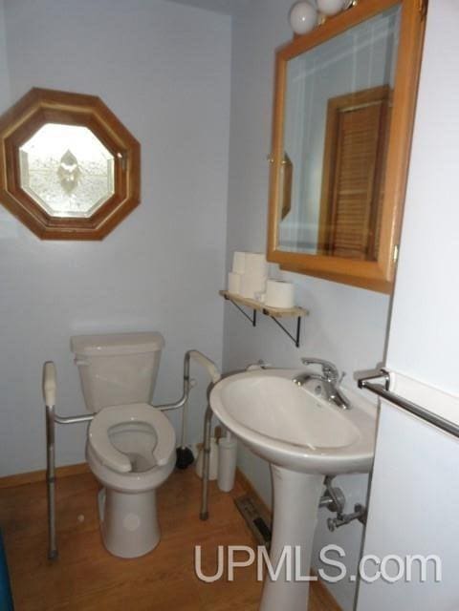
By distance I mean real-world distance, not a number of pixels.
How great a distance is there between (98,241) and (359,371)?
136 cm

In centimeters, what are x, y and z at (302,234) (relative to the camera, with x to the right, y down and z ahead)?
(26, -25, 144)

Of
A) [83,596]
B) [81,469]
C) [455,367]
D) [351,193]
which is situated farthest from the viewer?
[81,469]

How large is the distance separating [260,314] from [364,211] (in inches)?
34.0

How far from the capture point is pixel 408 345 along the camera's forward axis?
0.83 meters

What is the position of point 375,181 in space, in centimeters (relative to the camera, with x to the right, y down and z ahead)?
(39, -33, 108)

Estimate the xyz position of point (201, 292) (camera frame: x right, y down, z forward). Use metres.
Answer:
(-0.15, -0.07, 2.22)

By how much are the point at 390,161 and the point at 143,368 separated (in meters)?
1.44

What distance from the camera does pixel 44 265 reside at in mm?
1913

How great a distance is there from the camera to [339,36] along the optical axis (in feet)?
3.84

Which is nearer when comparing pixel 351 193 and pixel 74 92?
pixel 351 193

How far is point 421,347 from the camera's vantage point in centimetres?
80

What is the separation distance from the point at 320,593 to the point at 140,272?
159 centimetres

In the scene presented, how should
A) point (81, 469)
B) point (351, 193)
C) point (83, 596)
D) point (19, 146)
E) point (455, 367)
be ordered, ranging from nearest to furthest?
point (455, 367)
point (351, 193)
point (83, 596)
point (19, 146)
point (81, 469)

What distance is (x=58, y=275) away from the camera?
195cm

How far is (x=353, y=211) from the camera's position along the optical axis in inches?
47.1

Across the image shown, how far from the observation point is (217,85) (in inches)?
80.5

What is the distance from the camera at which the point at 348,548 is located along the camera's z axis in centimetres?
137

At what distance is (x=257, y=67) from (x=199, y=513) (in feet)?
6.81

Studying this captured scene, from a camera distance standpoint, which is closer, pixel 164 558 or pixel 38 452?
pixel 164 558

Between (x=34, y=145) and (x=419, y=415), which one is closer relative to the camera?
(x=419, y=415)

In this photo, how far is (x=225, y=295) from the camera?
193 cm

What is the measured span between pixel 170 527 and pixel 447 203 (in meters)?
1.77
